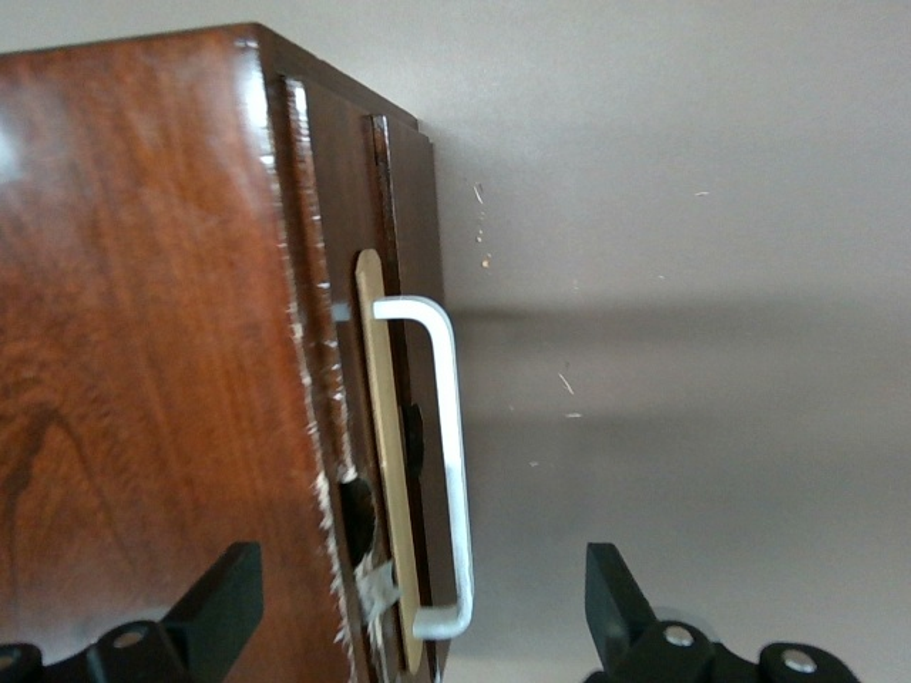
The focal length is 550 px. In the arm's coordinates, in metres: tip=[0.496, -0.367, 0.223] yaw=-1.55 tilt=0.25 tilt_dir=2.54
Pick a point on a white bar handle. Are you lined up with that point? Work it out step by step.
White bar handle: pixel (434, 622)
Going straight down, the gripper lands at: (460, 444)
Gap right in the picture ≈ -0.014 m
Gap up in the picture ≈ -0.094 m
Picture right, in the arm's axes = (cos(yaw), sin(yaw)) = (cos(-1.55), sin(-1.55)) = (0.021, -1.000)
Picture up, in the arm's axes = (-sin(yaw), cos(yaw)) = (1.000, 0.021)
Move = gap right * picture right + gap up * picture up = -0.014 * (0.021, -1.000) + (-0.094) * (1.000, 0.021) = (-0.094, 0.012) m
Goal = tip + move = (0.496, -0.367) + (-0.094, 0.012) = (0.402, -0.355) m
Distance to move = sqrt((-0.094)^2 + 0.012^2) = 0.095 m
Lined up (within 0.02 m)? 0.095 >= 0.02, so no
